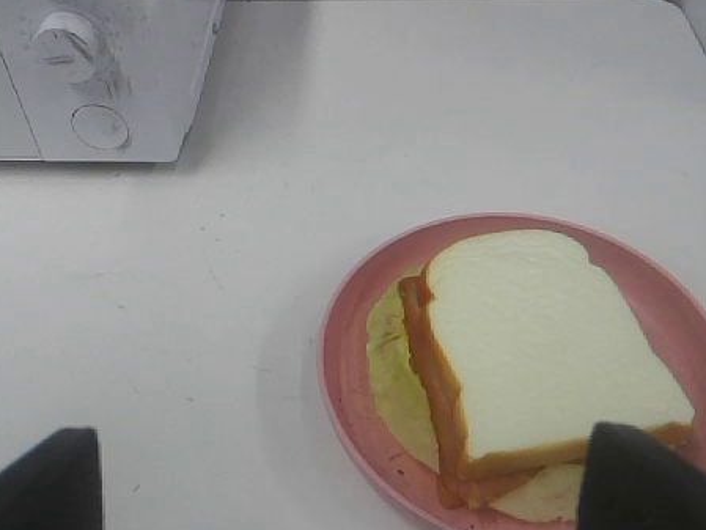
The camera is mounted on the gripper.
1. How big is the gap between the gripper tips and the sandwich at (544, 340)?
283 millimetres
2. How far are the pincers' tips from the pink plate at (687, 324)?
356 millimetres
